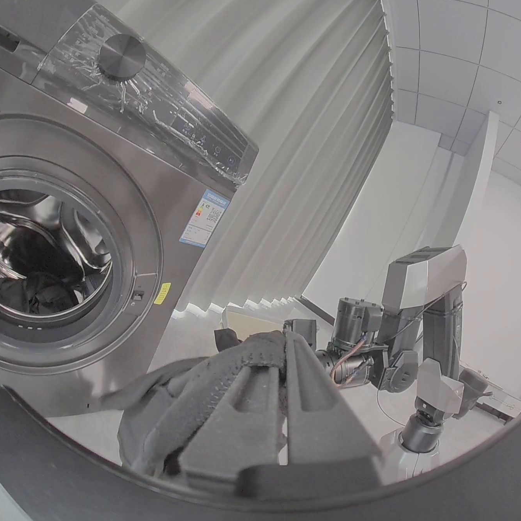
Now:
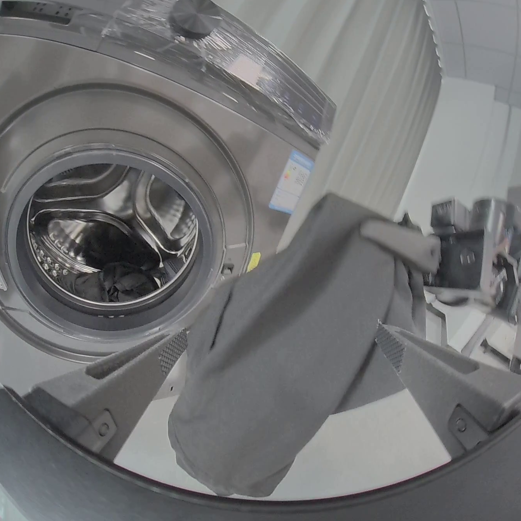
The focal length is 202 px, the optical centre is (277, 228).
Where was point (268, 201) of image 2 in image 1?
[179, 235]
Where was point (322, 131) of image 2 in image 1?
[238, 173]
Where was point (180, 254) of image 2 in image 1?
[103, 271]
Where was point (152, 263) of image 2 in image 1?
[74, 276]
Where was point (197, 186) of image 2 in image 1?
[109, 217]
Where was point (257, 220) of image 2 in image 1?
[166, 254]
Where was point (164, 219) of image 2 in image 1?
[91, 233]
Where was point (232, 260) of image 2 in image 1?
[143, 288]
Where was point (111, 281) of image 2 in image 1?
[33, 292]
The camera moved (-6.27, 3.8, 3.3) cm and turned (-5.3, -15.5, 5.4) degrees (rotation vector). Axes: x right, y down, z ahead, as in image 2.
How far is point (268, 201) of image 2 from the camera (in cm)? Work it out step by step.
In image 1: (179, 235)
Lens distortion: too large to triangulate
Depth by eye ~ 34.7 cm
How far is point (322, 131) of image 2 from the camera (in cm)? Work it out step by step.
In image 1: (238, 173)
Lens distortion: too large to triangulate
Depth by eye ~ 33.9 cm
